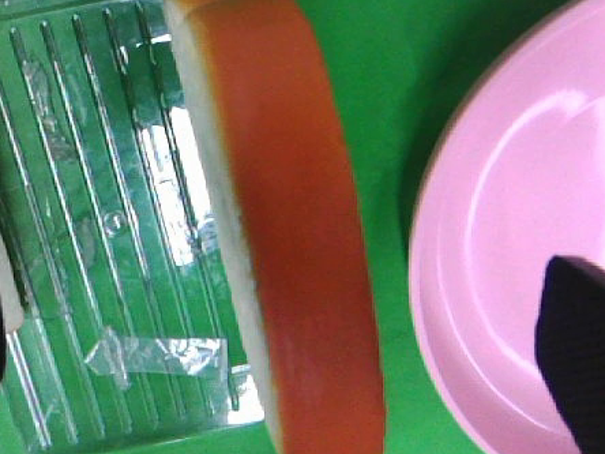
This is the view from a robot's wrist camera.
Q: How far above or below the gripper's pointing line is the bread slice at pixel [259, 96] in the wrist camera image? Round it.
A: 4 centimetres up
Q: Is the plate at pixel [574, 153] less than 13 centimetres away from the gripper tips or not? (yes/no)
A: no
Q: distance camera the bread slice at pixel [259, 96]
Round it.
A: around 11 centimetres
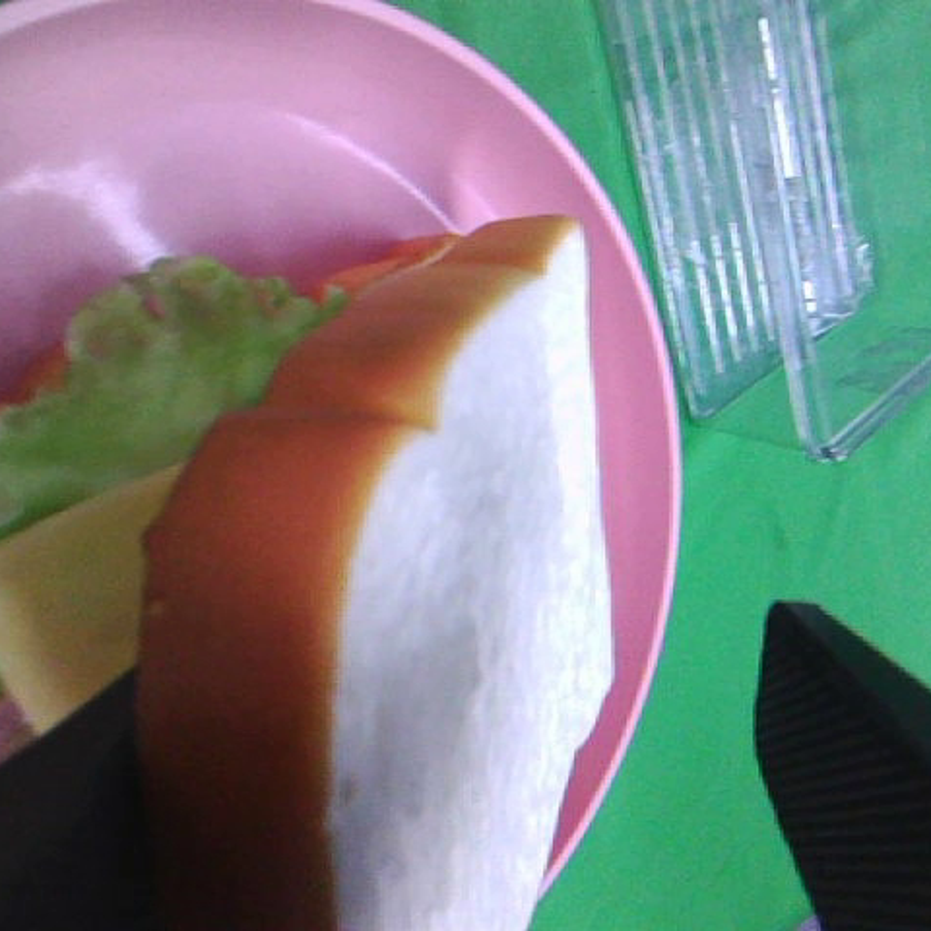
Q: How far above or below the gripper's pointing line is the bread slice at pixel [293, 547] in the wrist camera image? Round it.
A: 4 centimetres up
Q: Is the plate at pixel [76, 140] less than 26 centimetres away from the gripper tips or not? (yes/no)
A: yes
Q: distance camera the bread slice at pixel [293, 547]
Round it.
A: around 7 centimetres
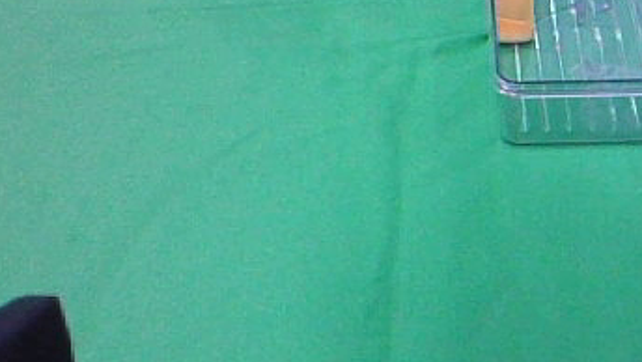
Q: Is the green cloth at pixel [400, 353] less than 60 centimetres away from the gripper tips or not? (yes/no)
A: yes
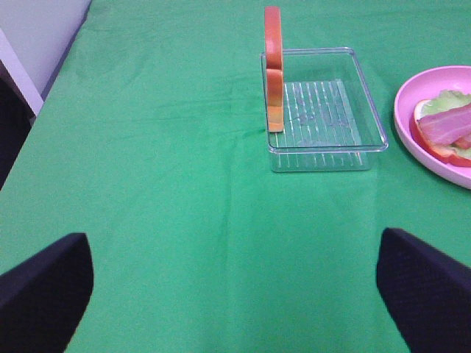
Q: Is the green cloth at pixel [223, 254] less than 64 centimetres away from the gripper tips or not? (yes/no)
A: yes
